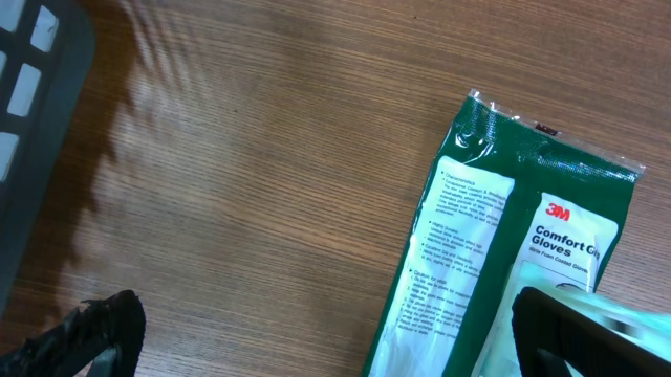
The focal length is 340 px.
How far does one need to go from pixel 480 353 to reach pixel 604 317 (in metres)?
0.08

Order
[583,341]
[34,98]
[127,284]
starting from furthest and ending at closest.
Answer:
[127,284]
[34,98]
[583,341]

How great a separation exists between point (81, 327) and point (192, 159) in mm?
170

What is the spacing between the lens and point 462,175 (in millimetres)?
224

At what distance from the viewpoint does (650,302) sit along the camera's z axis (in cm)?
23.6

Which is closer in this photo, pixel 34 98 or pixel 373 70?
pixel 34 98

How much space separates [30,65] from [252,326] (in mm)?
192

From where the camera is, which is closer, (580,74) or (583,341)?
(583,341)

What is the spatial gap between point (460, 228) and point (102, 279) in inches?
9.38

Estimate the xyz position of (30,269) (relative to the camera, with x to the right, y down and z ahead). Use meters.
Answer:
(-0.200, 0.053, 0.221)

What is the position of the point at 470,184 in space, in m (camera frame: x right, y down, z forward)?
(0.088, -0.003, 0.224)

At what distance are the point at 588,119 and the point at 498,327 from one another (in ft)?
0.52

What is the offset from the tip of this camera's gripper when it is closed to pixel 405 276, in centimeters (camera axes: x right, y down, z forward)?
(4.5, 2.3, 12.4)

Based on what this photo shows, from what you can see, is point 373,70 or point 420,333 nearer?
point 420,333

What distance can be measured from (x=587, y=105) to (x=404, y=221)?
157 millimetres

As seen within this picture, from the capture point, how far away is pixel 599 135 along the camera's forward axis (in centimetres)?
24.0

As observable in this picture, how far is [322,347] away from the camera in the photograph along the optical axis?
0.23 metres

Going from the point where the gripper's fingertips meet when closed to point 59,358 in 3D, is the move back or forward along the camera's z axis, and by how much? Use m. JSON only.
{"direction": "back", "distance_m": 0.032}

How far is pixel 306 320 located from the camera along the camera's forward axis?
22.7cm

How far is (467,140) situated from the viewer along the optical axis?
0.23 m

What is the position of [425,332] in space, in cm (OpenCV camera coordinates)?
(5.7, 9.1, 21.6)

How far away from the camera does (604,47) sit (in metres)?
0.24

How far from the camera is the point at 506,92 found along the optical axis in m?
0.24

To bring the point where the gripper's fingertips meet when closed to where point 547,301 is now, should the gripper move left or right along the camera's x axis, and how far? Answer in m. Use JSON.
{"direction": "right", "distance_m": 0.052}

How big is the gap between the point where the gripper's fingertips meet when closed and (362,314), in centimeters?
14.4

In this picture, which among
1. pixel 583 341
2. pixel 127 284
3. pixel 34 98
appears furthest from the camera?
pixel 127 284

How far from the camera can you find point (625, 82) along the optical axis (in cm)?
24.3
